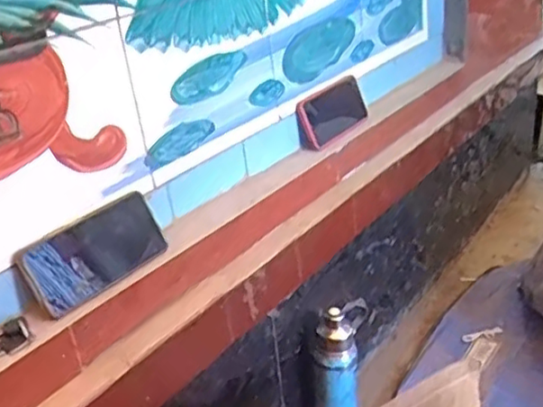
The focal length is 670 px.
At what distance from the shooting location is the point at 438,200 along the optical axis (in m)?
1.296

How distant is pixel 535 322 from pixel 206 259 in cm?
68.3

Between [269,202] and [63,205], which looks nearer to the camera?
[63,205]

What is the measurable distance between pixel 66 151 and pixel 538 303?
35.23 inches

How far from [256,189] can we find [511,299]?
0.681 metres

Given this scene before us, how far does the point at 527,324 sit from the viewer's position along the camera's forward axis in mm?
1188

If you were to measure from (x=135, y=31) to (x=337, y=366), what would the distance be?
0.568 metres

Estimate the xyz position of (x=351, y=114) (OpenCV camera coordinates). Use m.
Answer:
(0.120, -0.133, 0.991)

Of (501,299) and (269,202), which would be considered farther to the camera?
(501,299)

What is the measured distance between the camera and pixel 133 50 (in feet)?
2.315

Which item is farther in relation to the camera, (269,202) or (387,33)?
(387,33)

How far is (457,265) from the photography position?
141.7cm

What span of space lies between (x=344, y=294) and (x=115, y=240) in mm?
513

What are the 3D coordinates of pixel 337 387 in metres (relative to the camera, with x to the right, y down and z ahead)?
(0.101, 0.282, 1.017)

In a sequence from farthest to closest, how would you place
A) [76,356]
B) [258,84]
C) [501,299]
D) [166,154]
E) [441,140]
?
[501,299], [441,140], [258,84], [166,154], [76,356]

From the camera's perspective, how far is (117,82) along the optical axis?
0.699 metres

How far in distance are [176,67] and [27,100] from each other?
0.608 feet

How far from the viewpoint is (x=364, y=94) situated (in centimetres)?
102.8

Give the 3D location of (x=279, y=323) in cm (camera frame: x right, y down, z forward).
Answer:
(1.2, 17.3, 95.8)

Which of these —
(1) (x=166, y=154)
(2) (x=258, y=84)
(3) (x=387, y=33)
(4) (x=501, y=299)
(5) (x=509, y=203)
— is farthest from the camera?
(5) (x=509, y=203)

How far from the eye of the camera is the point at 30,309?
0.648 meters

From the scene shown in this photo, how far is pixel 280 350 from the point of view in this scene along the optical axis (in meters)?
0.966

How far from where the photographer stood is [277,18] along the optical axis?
2.791ft
